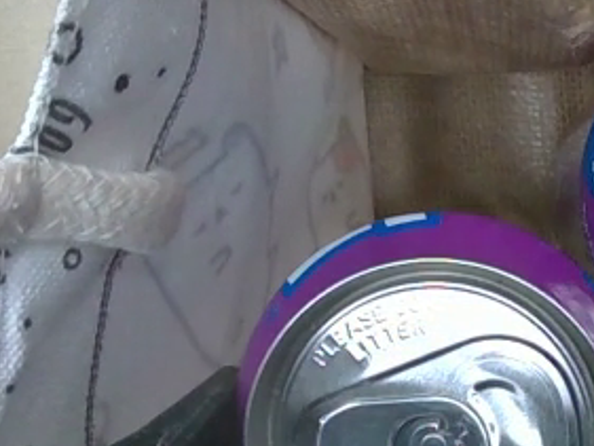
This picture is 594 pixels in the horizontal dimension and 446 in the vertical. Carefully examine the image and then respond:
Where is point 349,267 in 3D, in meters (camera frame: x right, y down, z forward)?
(0.008, 0.006, 0.119)

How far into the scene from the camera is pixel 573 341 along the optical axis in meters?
0.112

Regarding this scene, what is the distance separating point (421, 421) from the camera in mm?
113

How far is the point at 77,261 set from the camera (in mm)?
116

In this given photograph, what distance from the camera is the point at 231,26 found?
133 millimetres

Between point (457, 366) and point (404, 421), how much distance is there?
0.035 ft

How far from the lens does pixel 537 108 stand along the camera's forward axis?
239 mm

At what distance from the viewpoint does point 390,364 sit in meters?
0.115

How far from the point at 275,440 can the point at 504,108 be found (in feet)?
0.502

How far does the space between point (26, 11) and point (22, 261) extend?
0.608 feet

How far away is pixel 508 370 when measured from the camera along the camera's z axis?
0.369 feet

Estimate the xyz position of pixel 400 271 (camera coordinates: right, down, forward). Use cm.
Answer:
(1.5, 0.7, 11.7)

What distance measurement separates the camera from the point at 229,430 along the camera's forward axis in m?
0.125

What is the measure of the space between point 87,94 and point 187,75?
20 mm

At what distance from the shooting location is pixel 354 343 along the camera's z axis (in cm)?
11.7

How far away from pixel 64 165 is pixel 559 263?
6.9cm

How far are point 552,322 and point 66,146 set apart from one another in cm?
6.7

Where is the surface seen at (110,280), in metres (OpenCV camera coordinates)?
(-0.025, 0.008, 0.122)
